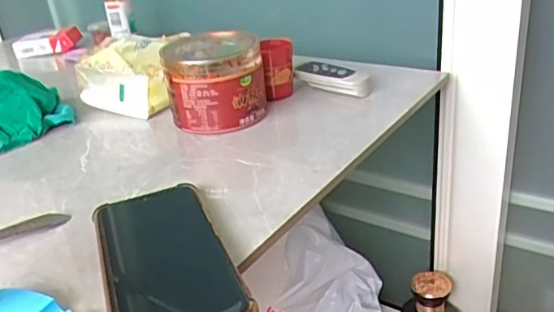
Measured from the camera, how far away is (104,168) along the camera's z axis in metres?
0.492

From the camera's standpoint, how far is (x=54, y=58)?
0.895 metres

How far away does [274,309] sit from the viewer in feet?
2.344

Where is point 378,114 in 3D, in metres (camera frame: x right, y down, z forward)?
(0.105, -0.042, 0.554)

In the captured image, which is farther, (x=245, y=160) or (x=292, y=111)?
(x=292, y=111)

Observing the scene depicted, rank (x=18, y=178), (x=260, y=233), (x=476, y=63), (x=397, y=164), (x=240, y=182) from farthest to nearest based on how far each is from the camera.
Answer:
(x=397, y=164) > (x=476, y=63) > (x=18, y=178) > (x=240, y=182) > (x=260, y=233)

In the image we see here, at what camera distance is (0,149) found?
0.545 meters

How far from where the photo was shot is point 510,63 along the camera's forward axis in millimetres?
698

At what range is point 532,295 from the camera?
777 mm

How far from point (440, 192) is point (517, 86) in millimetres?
180

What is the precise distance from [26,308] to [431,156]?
0.568 m

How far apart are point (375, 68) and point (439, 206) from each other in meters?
0.215

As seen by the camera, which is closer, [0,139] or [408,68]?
[0,139]

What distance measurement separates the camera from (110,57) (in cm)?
59.1

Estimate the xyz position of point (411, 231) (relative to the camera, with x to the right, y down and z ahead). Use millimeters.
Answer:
(197, 111, 790)

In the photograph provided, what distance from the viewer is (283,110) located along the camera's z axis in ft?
1.935

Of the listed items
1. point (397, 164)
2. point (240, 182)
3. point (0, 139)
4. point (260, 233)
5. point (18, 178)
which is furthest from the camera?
point (397, 164)

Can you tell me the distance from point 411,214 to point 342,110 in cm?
26.9

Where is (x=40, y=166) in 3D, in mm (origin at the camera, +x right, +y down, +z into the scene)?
(-226, 10, 514)

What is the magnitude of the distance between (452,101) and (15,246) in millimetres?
491

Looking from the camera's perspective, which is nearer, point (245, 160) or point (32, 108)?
point (245, 160)

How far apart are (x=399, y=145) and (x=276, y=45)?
228 millimetres

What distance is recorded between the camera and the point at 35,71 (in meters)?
0.909
